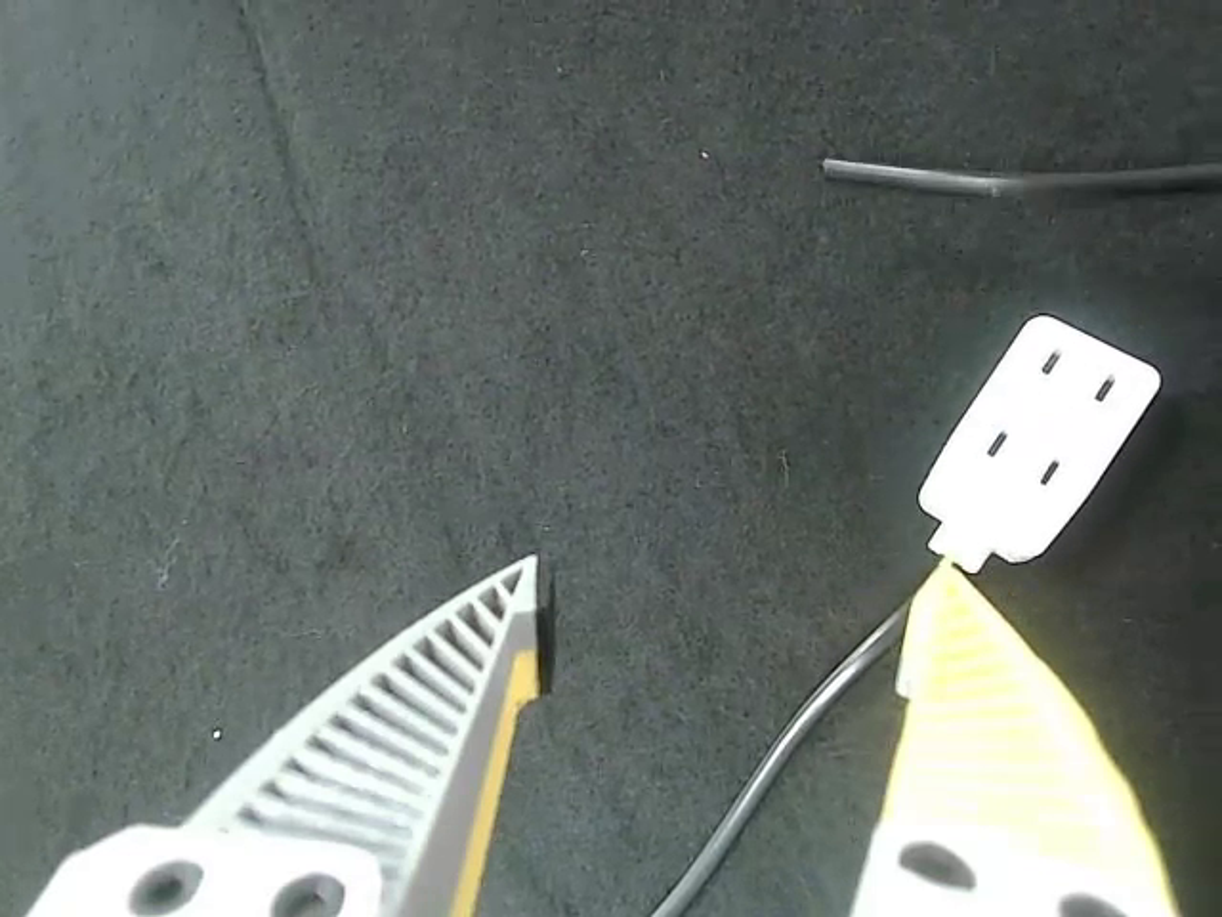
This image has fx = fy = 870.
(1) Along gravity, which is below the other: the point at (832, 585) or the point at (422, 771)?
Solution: The point at (832, 585) is lower.
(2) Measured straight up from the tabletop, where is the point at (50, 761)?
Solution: Its height is 0.000 m.
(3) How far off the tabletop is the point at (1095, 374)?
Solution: It's 0.023 m up.
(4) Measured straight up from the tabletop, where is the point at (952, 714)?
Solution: It's 0.122 m up.
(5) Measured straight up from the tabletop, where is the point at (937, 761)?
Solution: It's 0.129 m up.
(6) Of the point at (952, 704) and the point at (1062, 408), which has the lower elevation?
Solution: It's the point at (1062, 408).
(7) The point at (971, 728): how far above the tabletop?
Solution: Its height is 0.125 m.
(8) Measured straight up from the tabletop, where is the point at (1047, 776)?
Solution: Its height is 0.132 m.
